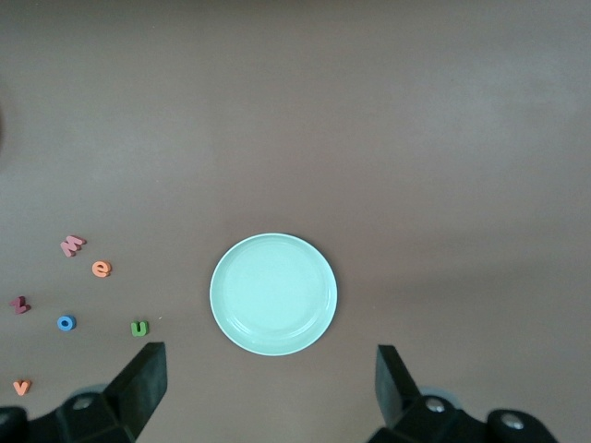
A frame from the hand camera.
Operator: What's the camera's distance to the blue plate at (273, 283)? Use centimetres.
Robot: 57.2 cm from the camera.
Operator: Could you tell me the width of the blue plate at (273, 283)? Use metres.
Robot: My estimate is 0.197 m.
